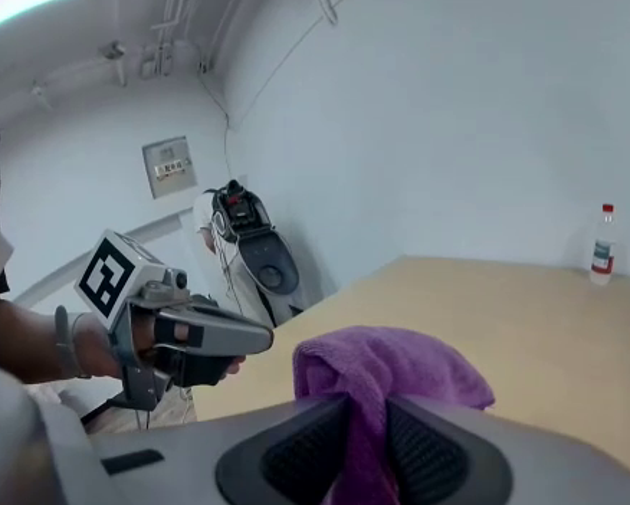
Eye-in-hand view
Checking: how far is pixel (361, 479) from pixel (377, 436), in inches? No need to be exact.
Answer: 1 inch
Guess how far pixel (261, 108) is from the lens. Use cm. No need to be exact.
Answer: 189 centimeters
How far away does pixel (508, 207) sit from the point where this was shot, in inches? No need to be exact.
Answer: 23 inches
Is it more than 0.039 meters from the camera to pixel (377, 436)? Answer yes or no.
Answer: yes
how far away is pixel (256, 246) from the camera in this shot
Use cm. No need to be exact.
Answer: 151 centimeters
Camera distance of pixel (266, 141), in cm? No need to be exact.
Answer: 194 centimeters
